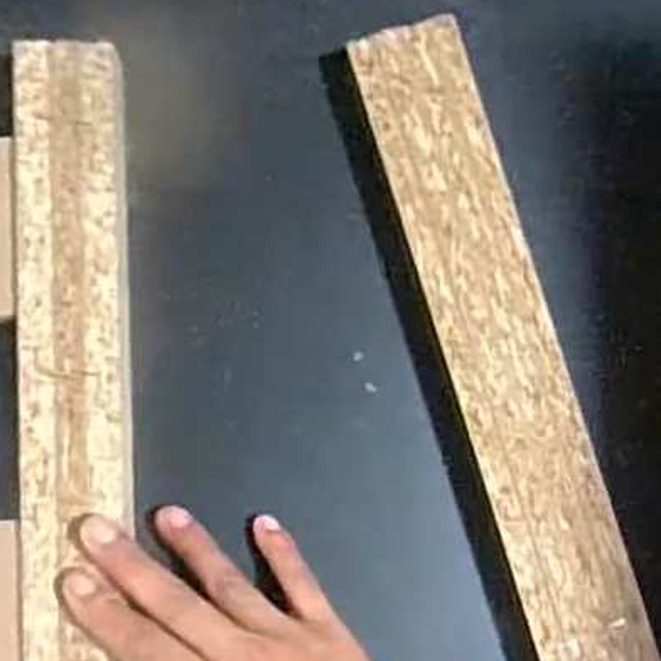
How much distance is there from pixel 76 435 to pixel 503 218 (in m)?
0.209

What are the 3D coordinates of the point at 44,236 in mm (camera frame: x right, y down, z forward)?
(-124, -38, 432)

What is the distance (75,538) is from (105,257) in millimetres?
123

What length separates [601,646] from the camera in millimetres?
390

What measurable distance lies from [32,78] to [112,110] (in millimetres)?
36

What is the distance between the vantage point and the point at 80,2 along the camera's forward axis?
467 mm

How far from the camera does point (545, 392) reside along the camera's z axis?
416 mm

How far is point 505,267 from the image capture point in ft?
1.401

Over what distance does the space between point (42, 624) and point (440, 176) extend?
0.260 m

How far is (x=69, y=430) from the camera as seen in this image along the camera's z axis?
0.411m

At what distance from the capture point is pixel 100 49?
45.2 cm

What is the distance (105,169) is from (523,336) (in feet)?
0.647

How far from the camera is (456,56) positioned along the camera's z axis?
0.452 meters

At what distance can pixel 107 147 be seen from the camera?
44.2cm

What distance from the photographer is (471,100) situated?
0.447 metres

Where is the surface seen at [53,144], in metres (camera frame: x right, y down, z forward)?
(-0.120, -0.078, 0.441)

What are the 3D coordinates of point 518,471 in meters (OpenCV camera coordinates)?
(0.082, 0.062, 0.408)

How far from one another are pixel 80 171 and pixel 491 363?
199mm
